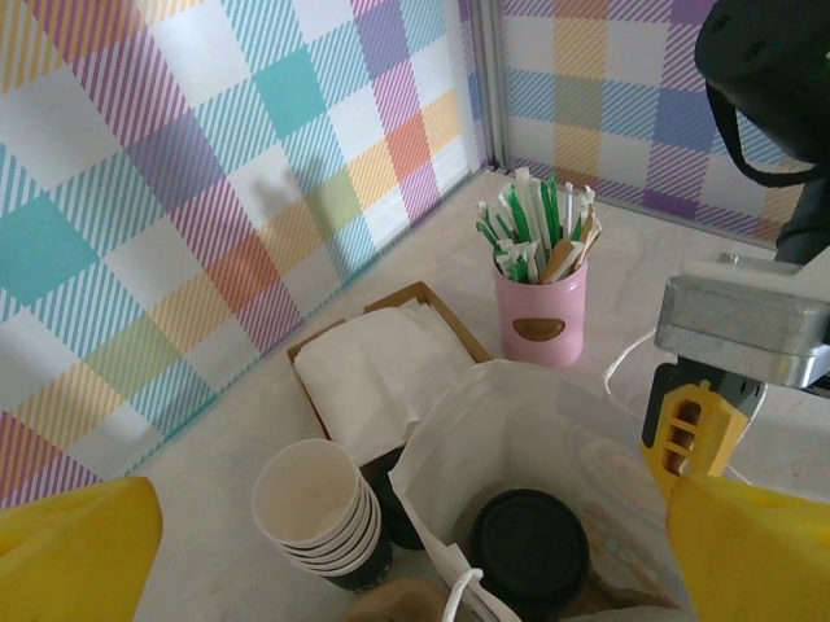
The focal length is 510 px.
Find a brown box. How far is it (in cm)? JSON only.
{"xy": [383, 369], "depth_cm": 63.0}
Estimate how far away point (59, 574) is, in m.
0.068
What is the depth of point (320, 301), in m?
0.835
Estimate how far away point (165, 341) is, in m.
0.659
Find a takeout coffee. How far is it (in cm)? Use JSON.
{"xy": [528, 551], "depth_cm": 37.1}
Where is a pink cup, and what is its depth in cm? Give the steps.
Location: (541, 311)
Opposite edges: (499, 321), (583, 313)
Span in pixels = √((583 - 499)² + (321 - 313)²) = 84 px
Real span ≈ 9.6 cm
Distance = focal length × real span / span in pixels = 510 × 9.6 / 84 = 58.3 cm
